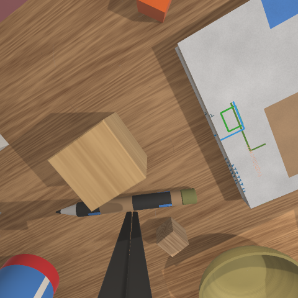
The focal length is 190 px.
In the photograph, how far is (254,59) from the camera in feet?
0.480

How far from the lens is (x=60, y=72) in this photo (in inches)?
6.54

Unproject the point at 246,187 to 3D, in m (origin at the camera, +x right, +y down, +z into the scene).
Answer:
(0.088, 0.035, 0.177)

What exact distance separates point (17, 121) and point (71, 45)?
0.284 feet

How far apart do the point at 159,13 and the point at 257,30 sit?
0.236 ft

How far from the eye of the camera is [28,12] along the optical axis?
0.502 ft

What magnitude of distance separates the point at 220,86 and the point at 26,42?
164mm

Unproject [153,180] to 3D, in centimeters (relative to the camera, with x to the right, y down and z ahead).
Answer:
(0.4, 3.2, 19.5)

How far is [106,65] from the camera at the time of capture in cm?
16.4

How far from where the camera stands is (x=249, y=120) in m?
0.160

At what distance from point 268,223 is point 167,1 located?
0.744 ft

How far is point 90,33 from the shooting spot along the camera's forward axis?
15.7cm

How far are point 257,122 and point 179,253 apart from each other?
16.3 centimetres

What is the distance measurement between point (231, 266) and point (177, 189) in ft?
0.376

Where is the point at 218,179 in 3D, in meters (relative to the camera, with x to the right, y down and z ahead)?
(0.069, 0.031, 0.194)

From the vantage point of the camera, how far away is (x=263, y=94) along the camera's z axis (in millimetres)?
154

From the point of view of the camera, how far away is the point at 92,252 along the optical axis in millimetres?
222

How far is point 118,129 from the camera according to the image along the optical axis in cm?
14.8
